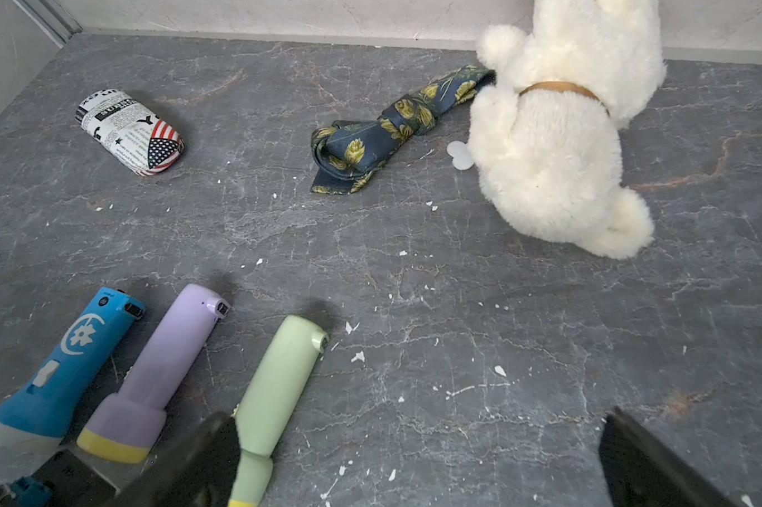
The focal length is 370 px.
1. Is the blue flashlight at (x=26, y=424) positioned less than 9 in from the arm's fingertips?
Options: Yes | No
No
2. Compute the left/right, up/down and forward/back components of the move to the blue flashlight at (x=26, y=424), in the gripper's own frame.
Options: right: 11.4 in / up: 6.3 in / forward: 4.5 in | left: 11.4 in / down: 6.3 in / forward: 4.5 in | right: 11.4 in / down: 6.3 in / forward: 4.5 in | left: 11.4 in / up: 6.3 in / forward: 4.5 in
left: 11.4 in / down: 6.3 in / forward: 4.5 in
